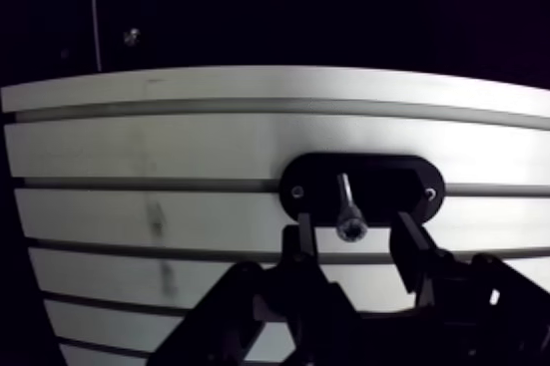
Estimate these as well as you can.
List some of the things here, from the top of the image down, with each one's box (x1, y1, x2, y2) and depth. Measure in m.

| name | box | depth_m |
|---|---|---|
| silver metal bolt | [124, 28, 141, 47] | 0.214 |
| black oval plate | [278, 153, 445, 227] | 0.225 |
| silver metal bolt | [336, 174, 367, 242] | 0.176 |

